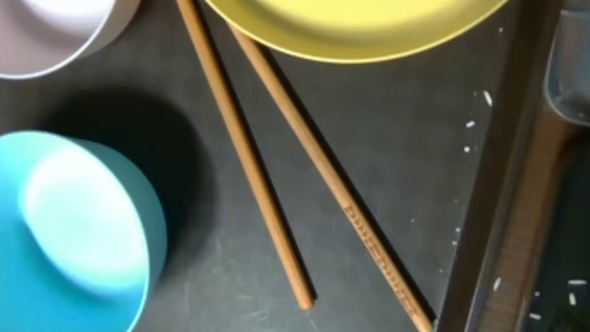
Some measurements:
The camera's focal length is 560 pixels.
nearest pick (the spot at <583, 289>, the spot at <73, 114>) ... the spot at <583, 289>
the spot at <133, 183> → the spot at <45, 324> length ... 0.100 m
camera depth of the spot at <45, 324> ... 0.296 m
